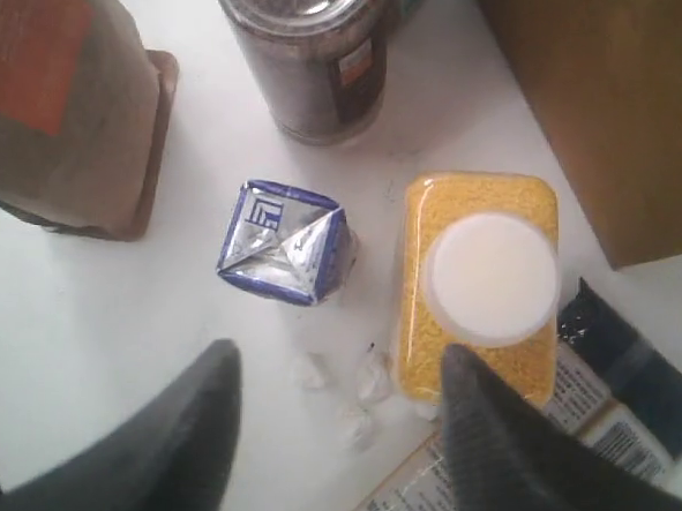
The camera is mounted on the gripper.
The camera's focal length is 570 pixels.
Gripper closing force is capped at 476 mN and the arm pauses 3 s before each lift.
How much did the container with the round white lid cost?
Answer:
can't tell from the photo
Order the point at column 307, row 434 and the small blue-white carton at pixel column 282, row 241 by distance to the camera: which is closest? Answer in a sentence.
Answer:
The small blue-white carton at pixel column 282, row 241 is the nearer one.
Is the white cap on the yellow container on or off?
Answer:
on
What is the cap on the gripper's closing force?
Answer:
476 mN
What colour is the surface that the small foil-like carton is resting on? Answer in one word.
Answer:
white
